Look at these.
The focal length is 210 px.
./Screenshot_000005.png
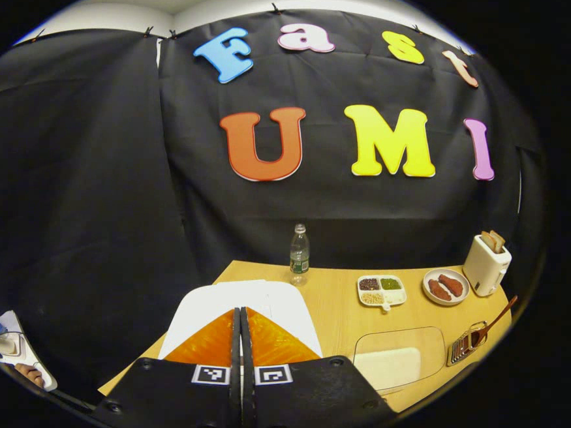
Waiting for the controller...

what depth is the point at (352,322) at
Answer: Somewhere near 42.1 cm.
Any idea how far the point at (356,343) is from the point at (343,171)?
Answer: 56.3 cm or so.
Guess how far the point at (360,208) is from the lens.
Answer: It's 67.9 cm away.
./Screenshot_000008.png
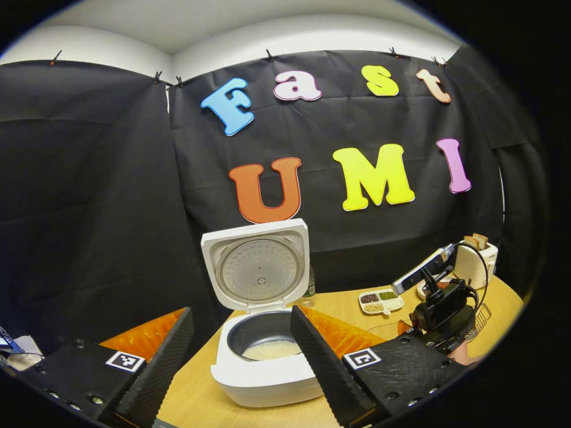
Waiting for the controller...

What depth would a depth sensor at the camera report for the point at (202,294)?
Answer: It's roughly 86.5 cm from the lens.
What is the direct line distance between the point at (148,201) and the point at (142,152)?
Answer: Around 24.8 cm.
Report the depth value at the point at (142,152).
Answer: Close to 67.3 cm.
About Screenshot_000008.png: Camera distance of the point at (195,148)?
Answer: Maybe 85.9 cm.
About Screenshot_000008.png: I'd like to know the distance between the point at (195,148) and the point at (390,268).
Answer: About 105.4 cm apart.
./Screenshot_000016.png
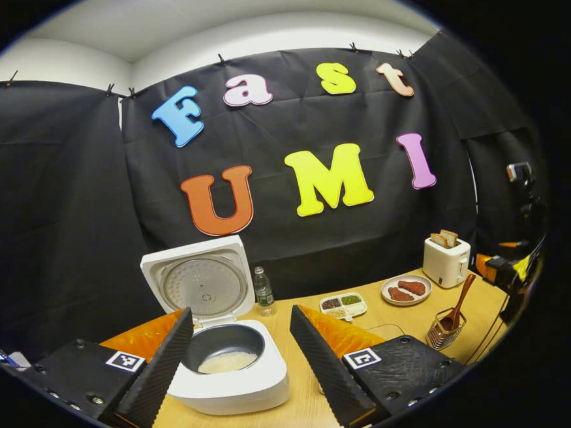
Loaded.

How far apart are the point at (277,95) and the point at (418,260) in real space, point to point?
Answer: That's roughly 109.8 cm.
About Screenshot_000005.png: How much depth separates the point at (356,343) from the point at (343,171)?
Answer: Estimated 31.2 cm.
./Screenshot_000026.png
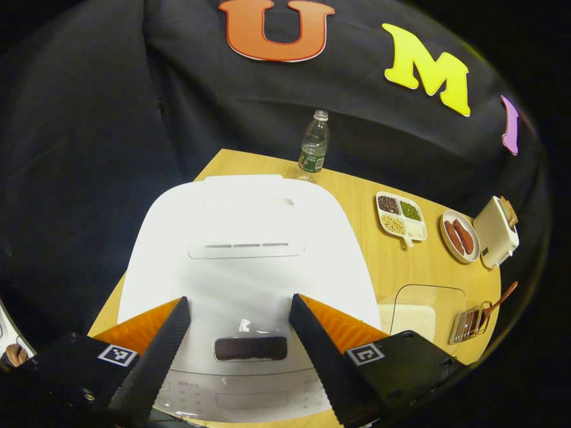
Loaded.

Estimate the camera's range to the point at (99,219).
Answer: That's 47.8 cm.
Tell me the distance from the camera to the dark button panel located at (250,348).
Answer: 12.8 cm from the camera.
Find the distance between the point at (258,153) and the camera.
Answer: Somewhere near 60.1 cm.
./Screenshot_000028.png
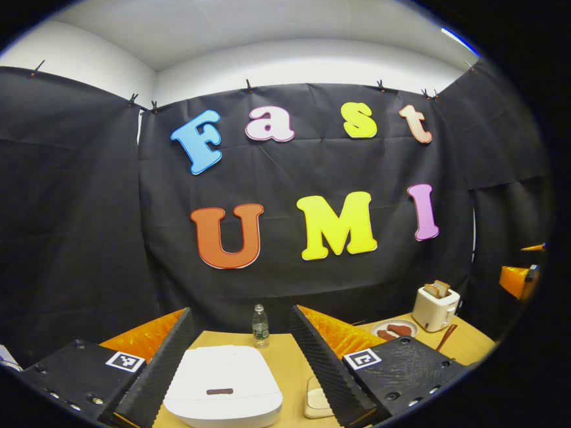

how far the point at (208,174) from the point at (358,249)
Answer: Estimated: 73.8 cm.
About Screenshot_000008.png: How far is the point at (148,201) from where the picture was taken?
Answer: About 68.9 cm from the camera.
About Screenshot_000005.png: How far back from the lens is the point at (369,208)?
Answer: Maybe 67.3 cm.
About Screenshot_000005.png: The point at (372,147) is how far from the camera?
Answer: The depth is 63.0 cm.
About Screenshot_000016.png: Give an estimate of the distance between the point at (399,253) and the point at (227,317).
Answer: I'd say 78.6 cm.
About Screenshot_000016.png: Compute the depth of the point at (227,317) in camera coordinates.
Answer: Close to 44.3 cm.
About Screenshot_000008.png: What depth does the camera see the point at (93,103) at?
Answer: Looks like 41.2 cm.
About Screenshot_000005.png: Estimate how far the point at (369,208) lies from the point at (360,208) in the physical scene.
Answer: ~3.6 cm
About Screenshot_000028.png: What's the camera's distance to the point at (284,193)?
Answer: Looks like 85.4 cm.
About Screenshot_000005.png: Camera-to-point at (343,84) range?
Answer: Roughly 59.5 cm.
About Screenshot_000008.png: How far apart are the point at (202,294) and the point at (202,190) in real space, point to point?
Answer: Close to 56.2 cm.
